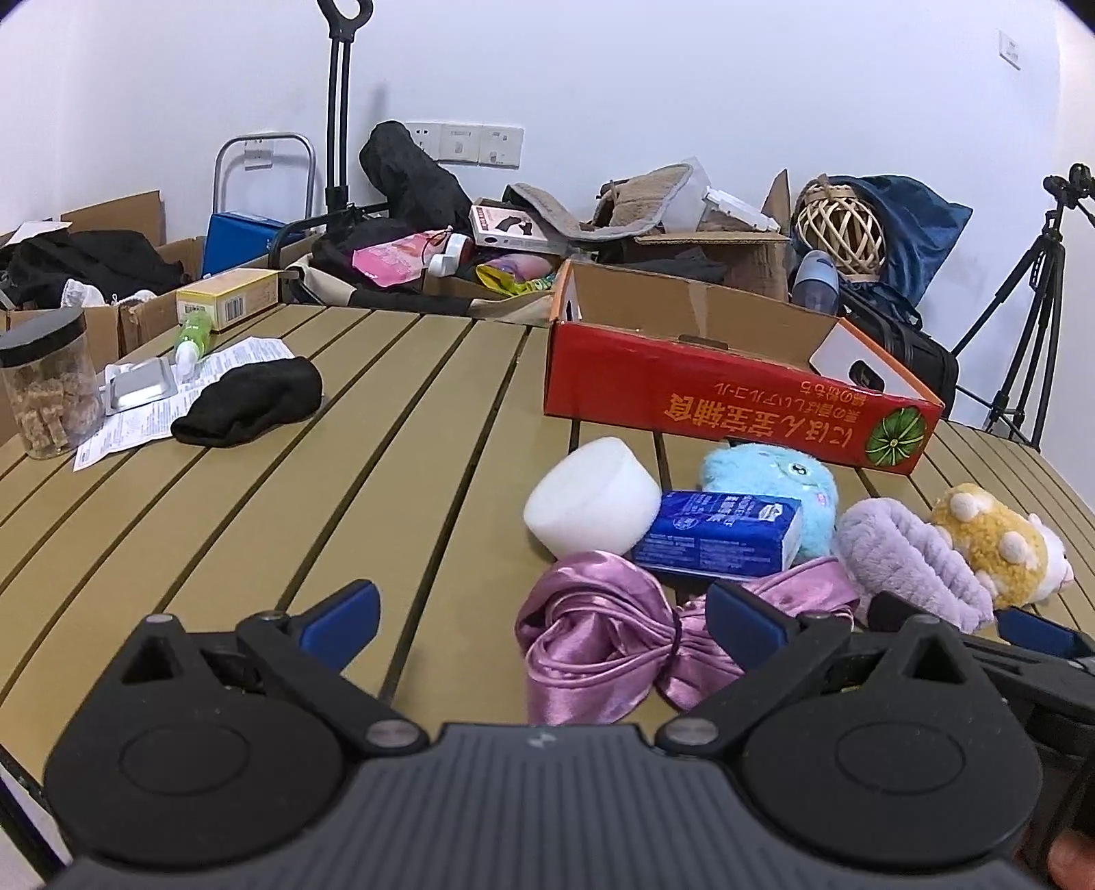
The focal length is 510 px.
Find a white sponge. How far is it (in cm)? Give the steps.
Position in the image: (599, 498)
Edge pixels: (549, 549), (639, 462)
Size in pixels = √((639 − 549)² + (549 − 462)²) = 125 px
Real size ≈ 5.7 cm
Depth = focal length × real size / size in pixels = 510 × 5.7 / 125 = 23.3 cm
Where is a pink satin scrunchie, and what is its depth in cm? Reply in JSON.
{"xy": [602, 638], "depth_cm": 16.8}
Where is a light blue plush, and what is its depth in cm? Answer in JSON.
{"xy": [751, 467], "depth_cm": 27.8}
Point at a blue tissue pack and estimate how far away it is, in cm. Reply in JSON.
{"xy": [701, 532], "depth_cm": 21.9}
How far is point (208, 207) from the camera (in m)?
0.98
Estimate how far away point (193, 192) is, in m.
0.96
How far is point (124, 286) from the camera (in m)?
0.73
